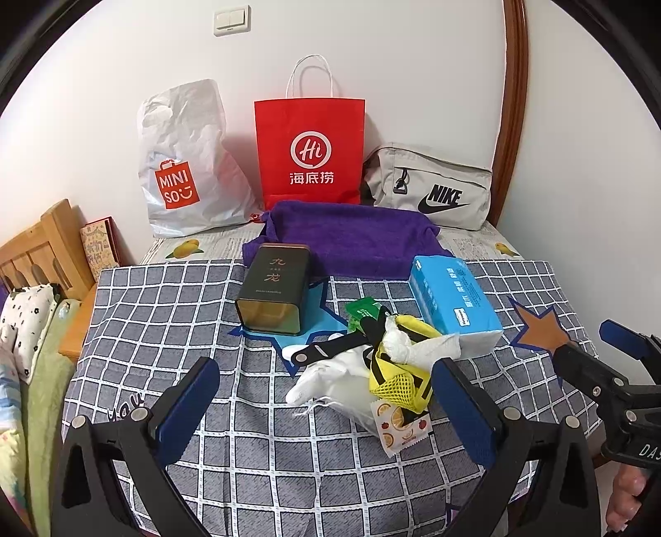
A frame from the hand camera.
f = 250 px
point x=347, y=141 distance from lens ... 470 mm.
the blue tissue pack near x=450, y=298 depth (from camera) ... 300 mm.
farthest of the white glove near x=330, y=379 and point x=179, y=131 ... Point x=179, y=131.
